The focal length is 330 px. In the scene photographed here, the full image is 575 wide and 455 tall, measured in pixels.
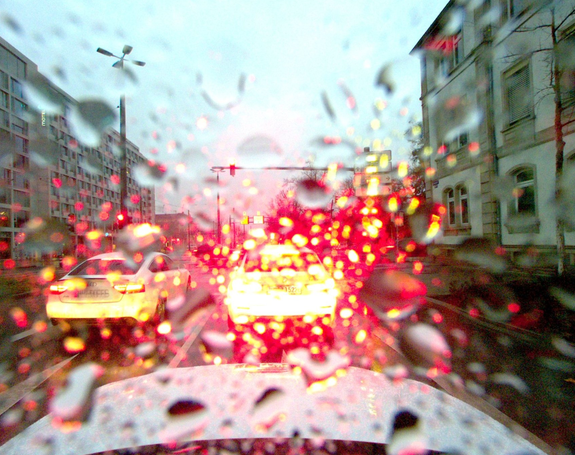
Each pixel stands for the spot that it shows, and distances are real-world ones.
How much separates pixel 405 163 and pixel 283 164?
42.3 ft

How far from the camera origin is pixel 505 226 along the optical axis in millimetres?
13877

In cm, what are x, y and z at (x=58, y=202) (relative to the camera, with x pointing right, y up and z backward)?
(-4399, 475, -5817)

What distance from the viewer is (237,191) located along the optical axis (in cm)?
6853

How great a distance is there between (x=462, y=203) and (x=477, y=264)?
312 centimetres

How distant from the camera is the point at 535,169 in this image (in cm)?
1237

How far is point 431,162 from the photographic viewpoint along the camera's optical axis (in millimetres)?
18931

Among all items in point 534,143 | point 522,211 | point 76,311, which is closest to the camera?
point 76,311

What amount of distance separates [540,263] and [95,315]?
1379 cm

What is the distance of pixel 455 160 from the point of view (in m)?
16.7

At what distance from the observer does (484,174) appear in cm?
1459

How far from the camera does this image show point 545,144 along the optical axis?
11993mm

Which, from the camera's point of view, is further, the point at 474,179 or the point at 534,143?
the point at 474,179

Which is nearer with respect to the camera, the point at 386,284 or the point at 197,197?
the point at 386,284

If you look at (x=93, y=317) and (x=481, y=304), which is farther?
(x=481, y=304)

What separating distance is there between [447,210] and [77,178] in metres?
71.6

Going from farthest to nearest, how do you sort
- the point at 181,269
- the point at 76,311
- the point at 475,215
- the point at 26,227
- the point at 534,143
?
the point at 26,227
the point at 475,215
the point at 534,143
the point at 181,269
the point at 76,311

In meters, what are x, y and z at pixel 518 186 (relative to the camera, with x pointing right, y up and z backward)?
(8.65, 1.51, -13.43)

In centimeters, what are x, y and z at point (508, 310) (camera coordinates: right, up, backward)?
(406, -155, -652)

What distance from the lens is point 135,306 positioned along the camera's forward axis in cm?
502

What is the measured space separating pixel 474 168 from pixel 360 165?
4867 millimetres

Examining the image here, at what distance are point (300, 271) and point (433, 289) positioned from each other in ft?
20.0

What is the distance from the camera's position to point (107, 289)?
496 cm
